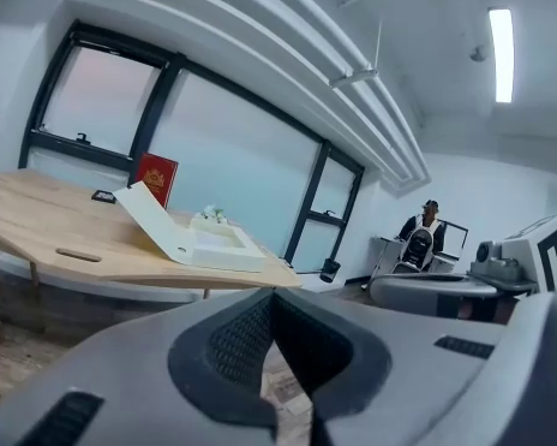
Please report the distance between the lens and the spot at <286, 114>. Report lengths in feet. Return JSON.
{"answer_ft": 5.1}
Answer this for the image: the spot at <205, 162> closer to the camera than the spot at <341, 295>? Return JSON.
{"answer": true}
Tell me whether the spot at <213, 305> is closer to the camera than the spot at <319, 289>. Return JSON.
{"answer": true}
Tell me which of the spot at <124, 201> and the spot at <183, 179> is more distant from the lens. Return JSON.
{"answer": "spot at <183, 179>"}
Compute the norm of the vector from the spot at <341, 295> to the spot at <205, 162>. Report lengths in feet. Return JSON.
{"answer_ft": 7.4}
